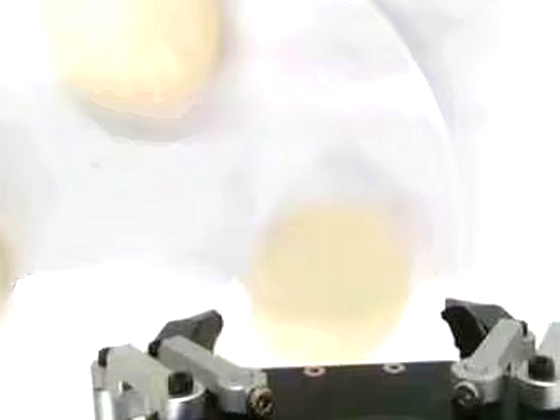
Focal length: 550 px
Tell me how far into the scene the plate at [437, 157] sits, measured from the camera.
29.5 centimeters
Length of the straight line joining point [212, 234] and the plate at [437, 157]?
12.7 centimeters
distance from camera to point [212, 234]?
27.4 centimeters
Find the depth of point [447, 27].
30.6 centimeters
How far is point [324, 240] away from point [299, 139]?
5.4 centimeters
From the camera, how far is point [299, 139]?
28.0 centimeters
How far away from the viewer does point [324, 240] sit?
28.7 centimeters
